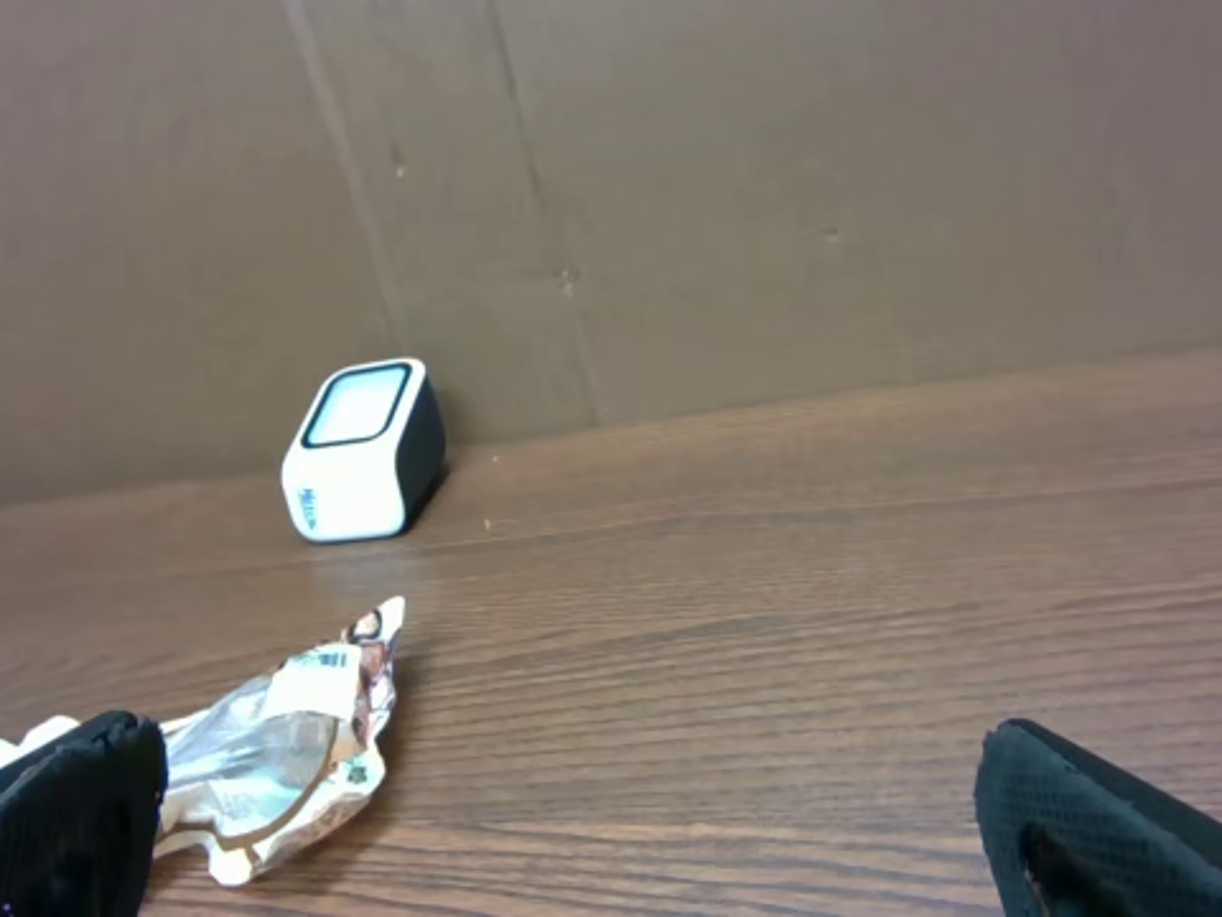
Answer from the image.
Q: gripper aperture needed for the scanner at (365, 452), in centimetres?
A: I'd say 12 centimetres.
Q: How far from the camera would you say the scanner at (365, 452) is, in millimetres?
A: 559 millimetres or so.
